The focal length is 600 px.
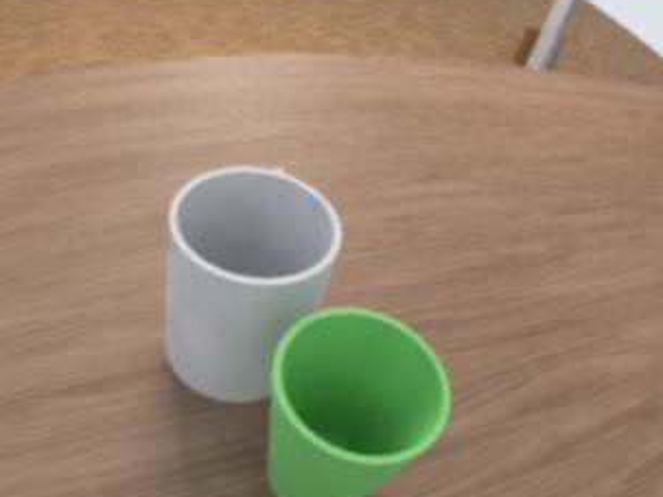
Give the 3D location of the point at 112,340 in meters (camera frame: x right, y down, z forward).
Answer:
(-0.123, 0.049, 0.317)

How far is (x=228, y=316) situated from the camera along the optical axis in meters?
0.258

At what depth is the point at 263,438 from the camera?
296 millimetres

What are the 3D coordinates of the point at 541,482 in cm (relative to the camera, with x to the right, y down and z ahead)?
(12.5, 13.2, 31.4)

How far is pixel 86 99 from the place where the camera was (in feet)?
1.583

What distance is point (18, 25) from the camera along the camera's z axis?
2.254 m

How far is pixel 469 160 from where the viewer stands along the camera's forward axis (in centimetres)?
54.1

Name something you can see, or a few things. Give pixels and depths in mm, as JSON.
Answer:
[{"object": "mug", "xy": [250, 241], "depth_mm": 330}, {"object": "cup", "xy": [349, 406], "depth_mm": 288}]

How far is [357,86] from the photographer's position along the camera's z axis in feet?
1.947

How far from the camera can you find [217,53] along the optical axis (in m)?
2.309

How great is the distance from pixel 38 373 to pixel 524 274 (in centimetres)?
34.6

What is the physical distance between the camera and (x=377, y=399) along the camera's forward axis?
0.905 feet
